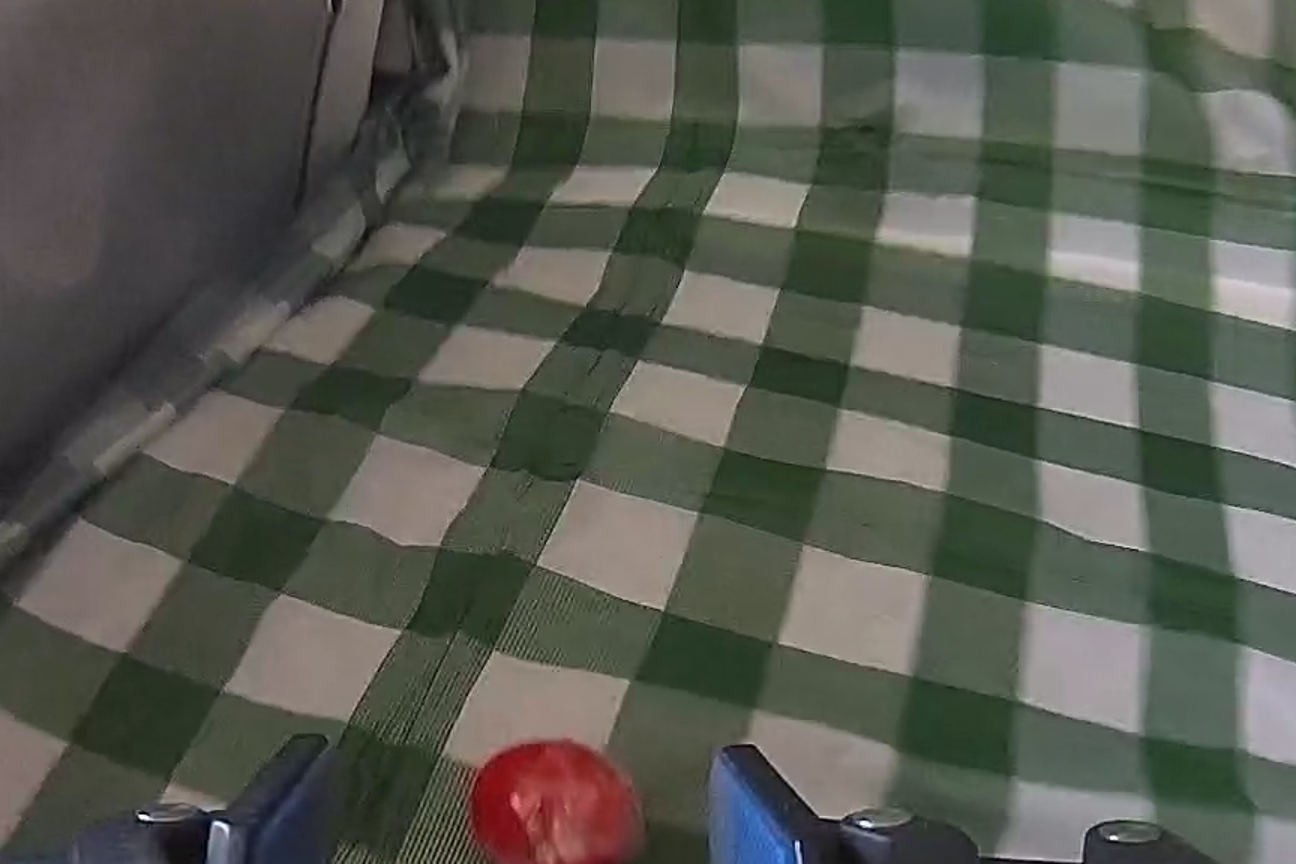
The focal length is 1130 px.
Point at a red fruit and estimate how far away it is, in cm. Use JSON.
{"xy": [558, 825], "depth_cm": 20.8}
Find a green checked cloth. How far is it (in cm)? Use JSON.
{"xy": [1059, 270], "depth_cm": 35.2}
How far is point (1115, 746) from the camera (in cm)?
23.6
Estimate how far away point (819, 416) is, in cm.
32.0
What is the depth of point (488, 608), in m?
0.271
